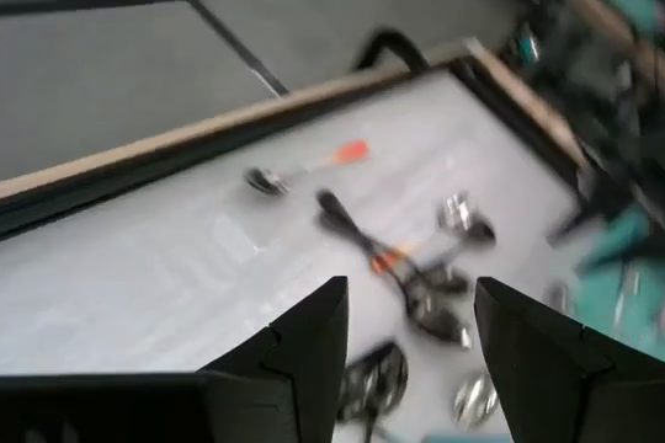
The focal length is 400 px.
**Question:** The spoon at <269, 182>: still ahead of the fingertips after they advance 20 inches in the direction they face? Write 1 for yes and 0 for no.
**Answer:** 0

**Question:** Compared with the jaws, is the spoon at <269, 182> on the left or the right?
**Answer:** left

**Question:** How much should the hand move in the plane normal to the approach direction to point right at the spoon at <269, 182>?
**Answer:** left 4.3 inches and down 1.3 inches

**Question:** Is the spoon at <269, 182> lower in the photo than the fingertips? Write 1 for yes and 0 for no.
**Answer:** 0

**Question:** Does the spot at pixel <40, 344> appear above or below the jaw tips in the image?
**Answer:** below

